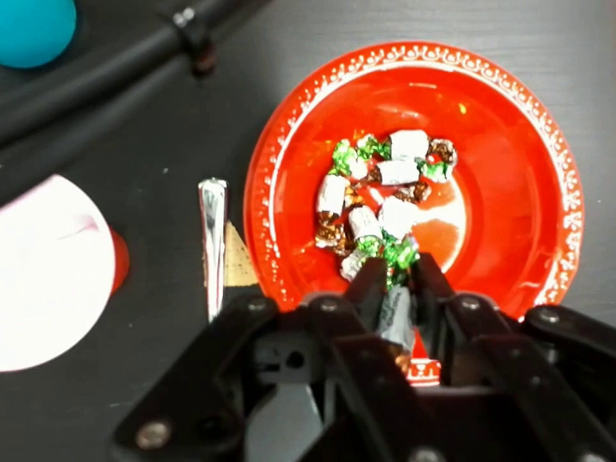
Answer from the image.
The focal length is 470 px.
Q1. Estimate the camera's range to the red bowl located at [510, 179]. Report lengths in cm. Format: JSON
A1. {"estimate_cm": 27.6}

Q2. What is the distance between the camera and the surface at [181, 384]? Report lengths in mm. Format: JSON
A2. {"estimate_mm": 95}

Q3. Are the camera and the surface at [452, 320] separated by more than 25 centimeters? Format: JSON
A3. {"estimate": false}

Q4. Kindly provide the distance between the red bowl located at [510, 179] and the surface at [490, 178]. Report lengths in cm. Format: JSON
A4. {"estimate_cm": 1.2}

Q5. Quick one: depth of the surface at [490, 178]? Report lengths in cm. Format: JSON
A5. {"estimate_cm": 28.4}

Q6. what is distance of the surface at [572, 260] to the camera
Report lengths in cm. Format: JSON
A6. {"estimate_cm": 25.1}

